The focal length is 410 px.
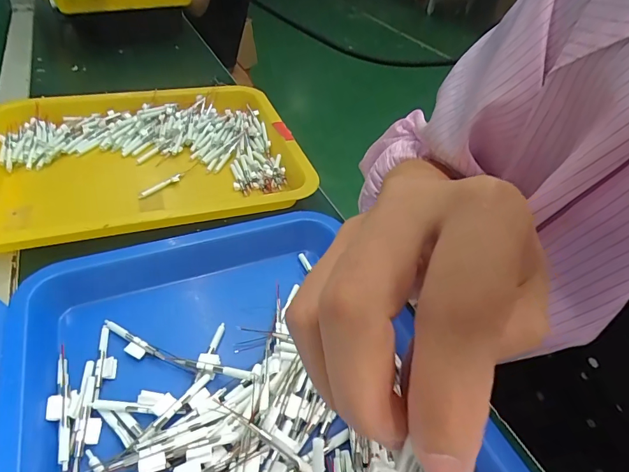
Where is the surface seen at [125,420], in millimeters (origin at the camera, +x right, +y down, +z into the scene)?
(-117, 114, 242)

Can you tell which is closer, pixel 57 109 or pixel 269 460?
pixel 269 460

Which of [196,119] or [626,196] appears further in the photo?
[196,119]

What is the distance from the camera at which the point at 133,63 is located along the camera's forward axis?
0.760m

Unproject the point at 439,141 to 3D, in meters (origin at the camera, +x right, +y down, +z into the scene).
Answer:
(0.086, -0.065, 0.290)

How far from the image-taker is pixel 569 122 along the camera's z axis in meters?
0.220

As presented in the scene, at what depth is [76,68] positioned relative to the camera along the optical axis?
62.4 centimetres

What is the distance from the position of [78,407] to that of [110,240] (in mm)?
165

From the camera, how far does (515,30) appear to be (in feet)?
0.802

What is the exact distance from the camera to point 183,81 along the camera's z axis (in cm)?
86.1

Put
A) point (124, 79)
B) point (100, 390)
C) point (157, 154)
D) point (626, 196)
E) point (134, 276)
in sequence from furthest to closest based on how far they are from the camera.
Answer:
1. point (124, 79)
2. point (157, 154)
3. point (134, 276)
4. point (100, 390)
5. point (626, 196)

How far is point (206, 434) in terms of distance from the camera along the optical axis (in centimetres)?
23.8

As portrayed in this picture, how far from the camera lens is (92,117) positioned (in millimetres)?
477

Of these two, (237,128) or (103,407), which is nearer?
(103,407)

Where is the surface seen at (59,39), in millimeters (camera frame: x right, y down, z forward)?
(-497, -383, 752)

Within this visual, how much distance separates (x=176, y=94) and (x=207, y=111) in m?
0.058

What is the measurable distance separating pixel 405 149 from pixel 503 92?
9.3 cm

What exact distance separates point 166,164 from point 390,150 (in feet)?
0.851

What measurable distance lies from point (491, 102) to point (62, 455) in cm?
32.1

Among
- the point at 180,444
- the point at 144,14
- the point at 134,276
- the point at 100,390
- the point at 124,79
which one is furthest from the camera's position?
the point at 124,79

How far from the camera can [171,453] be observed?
0.747ft

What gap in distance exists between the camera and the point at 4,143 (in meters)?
0.417

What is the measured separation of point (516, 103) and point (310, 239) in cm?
19.0
